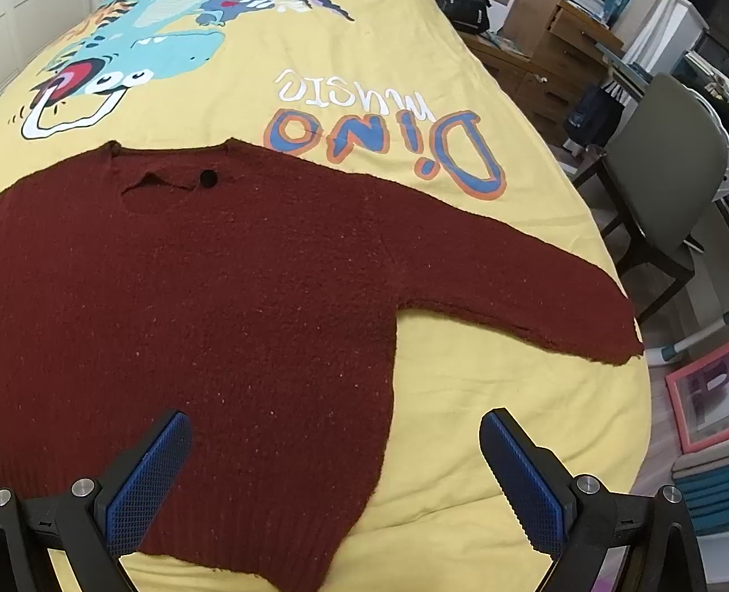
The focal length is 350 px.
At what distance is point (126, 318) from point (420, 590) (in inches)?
13.69

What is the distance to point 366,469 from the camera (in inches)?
9.71

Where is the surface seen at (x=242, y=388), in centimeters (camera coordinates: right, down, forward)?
(-9.7, 7.4, 25.8)

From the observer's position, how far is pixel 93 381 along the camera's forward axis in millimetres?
225

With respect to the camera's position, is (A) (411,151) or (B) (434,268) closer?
(B) (434,268)

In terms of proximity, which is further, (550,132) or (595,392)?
(550,132)

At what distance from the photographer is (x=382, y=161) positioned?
0.42 m

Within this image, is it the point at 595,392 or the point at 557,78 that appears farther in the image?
the point at 557,78

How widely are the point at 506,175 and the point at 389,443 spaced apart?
0.43 metres

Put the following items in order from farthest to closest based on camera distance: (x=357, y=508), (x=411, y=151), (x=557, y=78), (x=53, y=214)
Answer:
(x=557, y=78)
(x=411, y=151)
(x=53, y=214)
(x=357, y=508)

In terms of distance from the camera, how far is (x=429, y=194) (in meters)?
0.42

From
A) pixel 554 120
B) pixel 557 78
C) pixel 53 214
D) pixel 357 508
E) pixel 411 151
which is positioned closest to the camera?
pixel 357 508

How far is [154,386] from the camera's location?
0.24 metres

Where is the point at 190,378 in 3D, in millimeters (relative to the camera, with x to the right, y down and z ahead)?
(-141, 66, 250)

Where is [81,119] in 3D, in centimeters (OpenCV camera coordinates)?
(-46.8, -31.0, 38.0)

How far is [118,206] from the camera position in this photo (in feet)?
1.01

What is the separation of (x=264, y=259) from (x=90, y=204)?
0.772ft

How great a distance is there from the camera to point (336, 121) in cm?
45.3

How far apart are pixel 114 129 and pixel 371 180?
1.306 feet

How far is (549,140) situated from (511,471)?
7.180 ft

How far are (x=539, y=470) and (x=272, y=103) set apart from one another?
0.54 m

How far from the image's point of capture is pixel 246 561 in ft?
0.63

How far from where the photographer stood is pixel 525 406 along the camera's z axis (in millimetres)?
316
